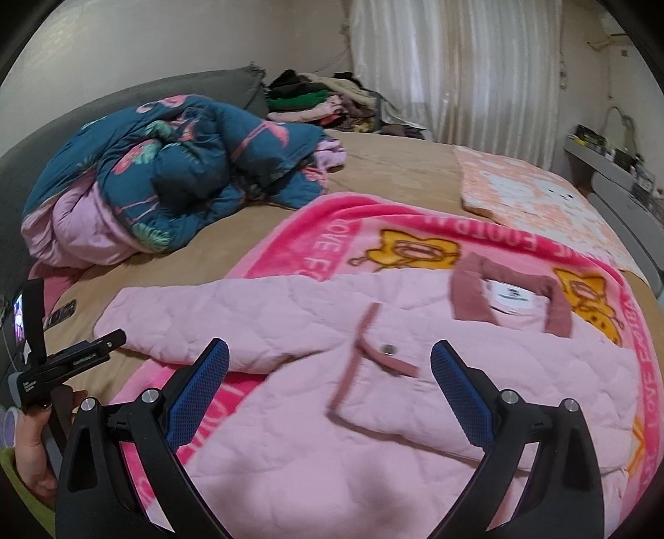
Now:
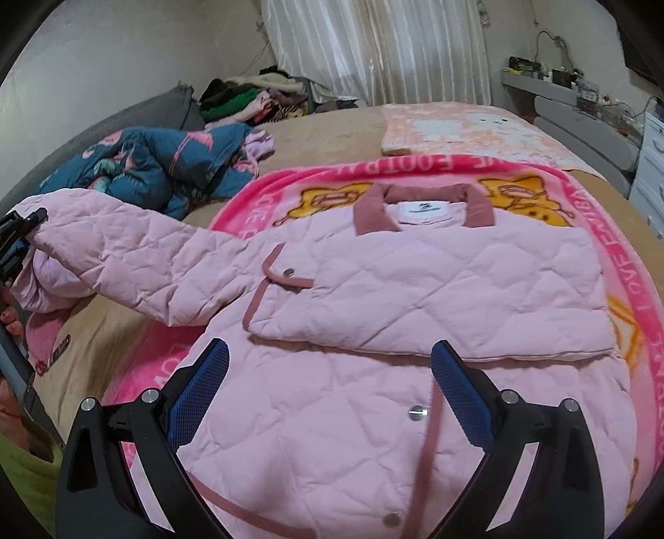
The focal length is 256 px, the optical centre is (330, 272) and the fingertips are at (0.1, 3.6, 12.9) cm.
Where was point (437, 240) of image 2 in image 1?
[534, 349]
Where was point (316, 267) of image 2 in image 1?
[419, 351]
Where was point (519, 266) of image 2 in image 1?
[587, 386]
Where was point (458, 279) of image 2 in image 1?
[545, 394]
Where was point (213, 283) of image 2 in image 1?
[280, 327]
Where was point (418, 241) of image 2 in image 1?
[519, 346]
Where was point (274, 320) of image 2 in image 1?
[367, 407]
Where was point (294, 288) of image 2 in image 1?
[391, 370]
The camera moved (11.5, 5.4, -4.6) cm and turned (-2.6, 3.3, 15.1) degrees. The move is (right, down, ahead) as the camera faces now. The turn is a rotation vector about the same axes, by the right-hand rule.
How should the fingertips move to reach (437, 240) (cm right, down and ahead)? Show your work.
Same point in image 1: (534, 349)
Lens distortion: too large to triangulate
Estimated depth ~ 26.6 cm
Right of the camera ~ 12.0 cm
Down from the camera ~ -3.6 cm
From the fingertips = (right, down, depth) - fingertips = (12.0, -3.6, 26.6) - (0.1, 3.6, 12.9) = (11.9, -7.2, 13.7) cm
Between the fingers? no
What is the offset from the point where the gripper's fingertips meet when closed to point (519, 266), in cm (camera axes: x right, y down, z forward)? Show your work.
Same point in image 1: (587, 386)
Lens distortion: too large to triangulate
Estimated depth ~ 22.3 cm
Right of the camera ~ 20.7 cm
Down from the camera ~ -0.7 cm
From the fingertips = (right, down, depth) - fingertips = (20.7, -0.7, 22.3) - (0.1, 3.6, 12.9) = (20.6, -4.3, 9.4) cm
Between the fingers? no
